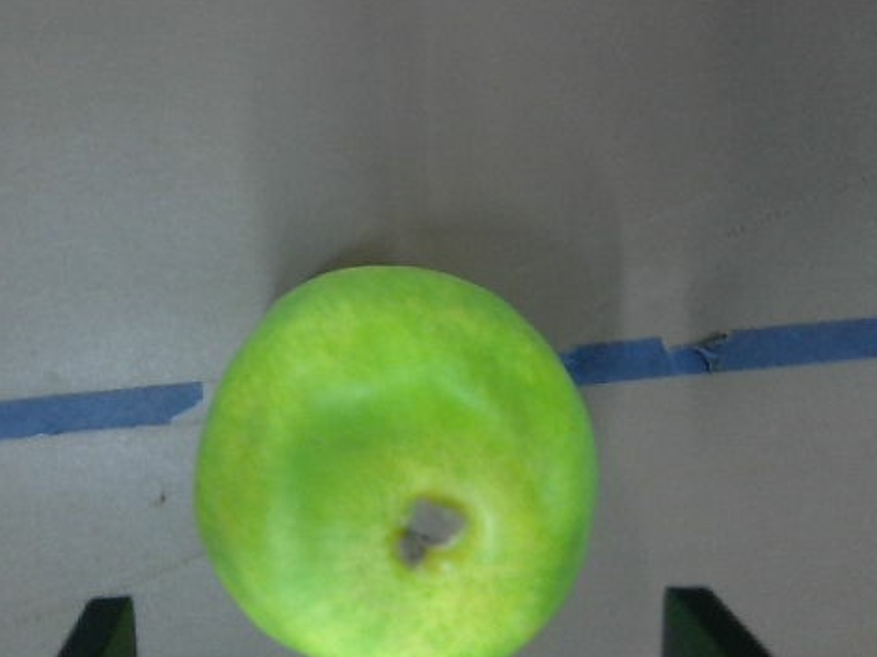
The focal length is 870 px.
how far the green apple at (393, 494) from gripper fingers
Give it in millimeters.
roughly 27 millimeters
